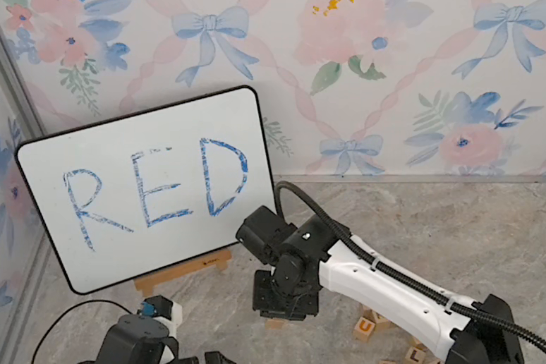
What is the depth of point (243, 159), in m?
0.99
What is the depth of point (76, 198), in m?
0.90
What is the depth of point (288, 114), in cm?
113.9
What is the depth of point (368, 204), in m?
1.19
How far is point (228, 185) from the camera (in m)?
0.99
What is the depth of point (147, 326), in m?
0.58
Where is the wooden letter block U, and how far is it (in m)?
(363, 329), 0.964 m
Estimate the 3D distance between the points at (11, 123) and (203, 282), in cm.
51.6
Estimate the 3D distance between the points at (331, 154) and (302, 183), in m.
0.10
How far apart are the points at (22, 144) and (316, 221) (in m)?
0.50
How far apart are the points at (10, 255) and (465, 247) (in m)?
0.95
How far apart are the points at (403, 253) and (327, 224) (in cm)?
48.7
